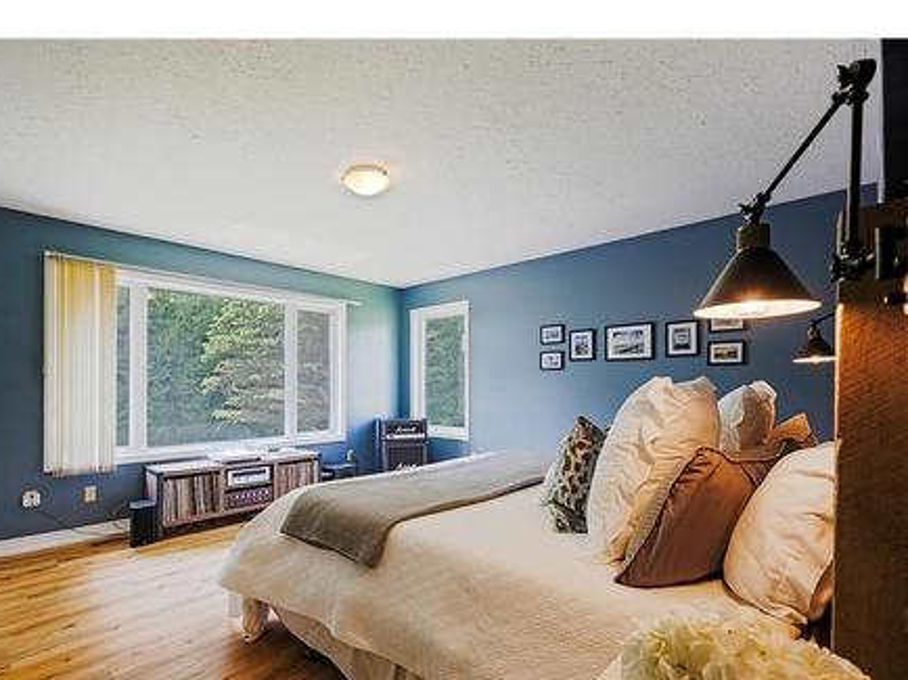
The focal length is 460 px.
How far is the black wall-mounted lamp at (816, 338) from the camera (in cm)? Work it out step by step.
Edge pixels: (823, 314), (823, 364)
Actual size: about 22.7 cm
Size in the image = 364 - 314 = 50 px
Depth = focal length * actual size / size in the image = 460 * 22.7 / 50 = 208.8 cm
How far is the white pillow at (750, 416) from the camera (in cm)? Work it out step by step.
Edge pixels: (747, 383), (747, 451)
Actual size: about 22.1 cm
Size in the image = 451 - 383 = 68 px
Depth = focal length * actual size / size in the image = 460 * 22.1 / 68 = 149.5 cm
